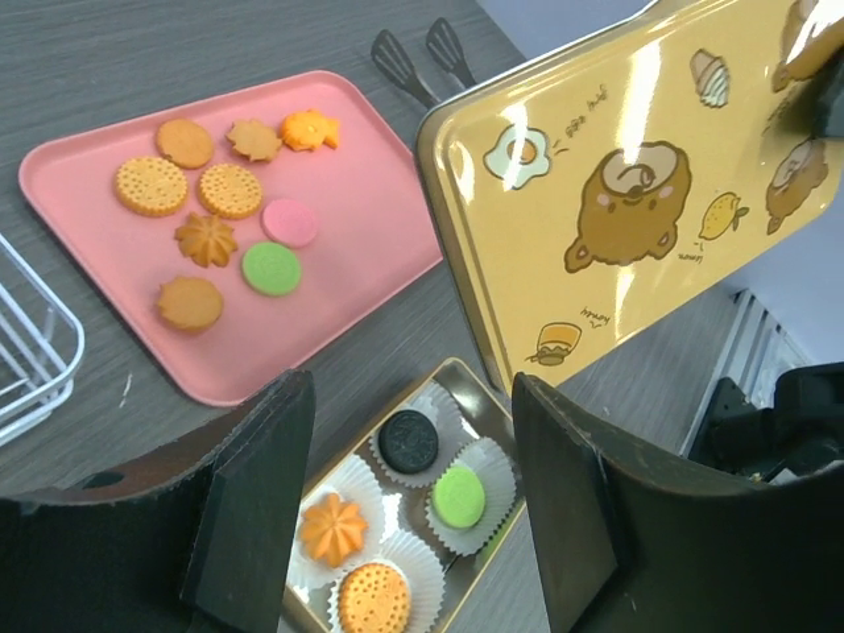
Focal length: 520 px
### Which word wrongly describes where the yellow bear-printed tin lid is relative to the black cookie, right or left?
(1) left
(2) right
(1) left

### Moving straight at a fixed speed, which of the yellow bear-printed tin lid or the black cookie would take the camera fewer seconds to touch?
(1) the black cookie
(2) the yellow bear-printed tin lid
(2) the yellow bear-printed tin lid

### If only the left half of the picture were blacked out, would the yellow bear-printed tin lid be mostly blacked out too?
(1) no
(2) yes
(1) no

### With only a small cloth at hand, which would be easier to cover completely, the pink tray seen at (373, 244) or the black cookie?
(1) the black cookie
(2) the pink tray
(1) the black cookie

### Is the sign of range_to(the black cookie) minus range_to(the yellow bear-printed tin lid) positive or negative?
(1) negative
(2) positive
(2) positive

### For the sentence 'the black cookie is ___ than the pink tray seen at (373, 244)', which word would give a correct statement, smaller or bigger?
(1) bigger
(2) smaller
(2) smaller

